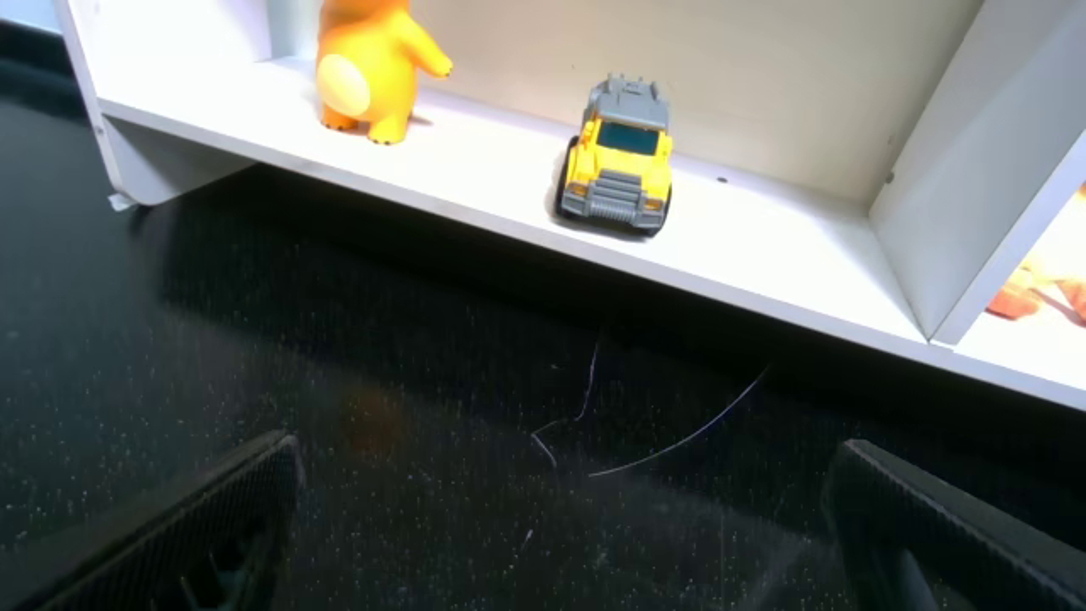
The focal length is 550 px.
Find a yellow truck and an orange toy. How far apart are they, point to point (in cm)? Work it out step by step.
Yellow truck: pixel (616, 170), depth ≈ 28.7 cm
Orange toy: pixel (375, 43), depth ≈ 34.1 cm
Gap in the image plane ≈ 16.9 cm
Depth gap = 34.1 − 28.7 = 5.4 cm
Straight-line distance = √(gap in the image plane² + depth gap²) = √(16.9² + 5.4²) = 17.7 cm
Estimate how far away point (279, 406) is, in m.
0.294
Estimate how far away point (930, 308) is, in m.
0.286
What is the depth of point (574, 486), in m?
0.281
